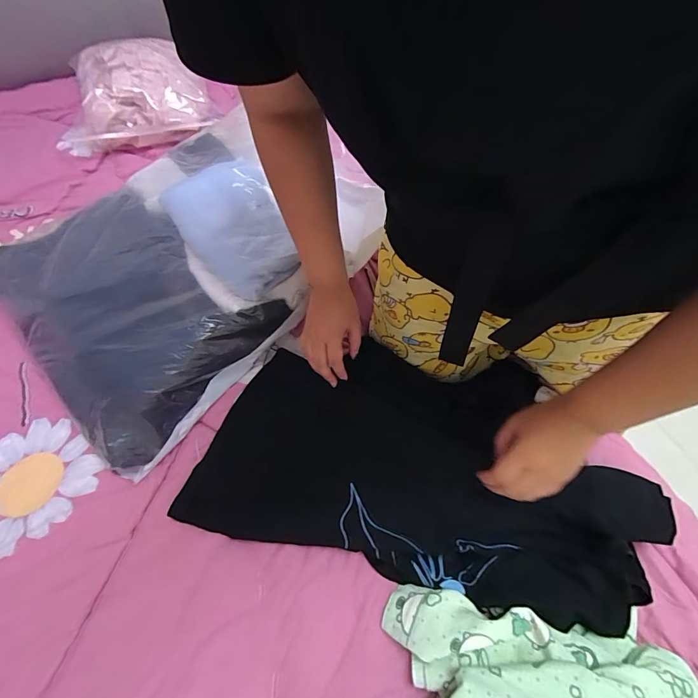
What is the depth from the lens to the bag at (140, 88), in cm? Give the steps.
Edge pixels: (81, 115), (220, 115)
Physical span across the view ≈ 31.6 cm
Span in pixels = 220 − 81 = 139 px
Focal length ≈ 380 px
Depth = focal length × physical span / span in pixels = 380 × 31.6 / 139 = 86.4 cm
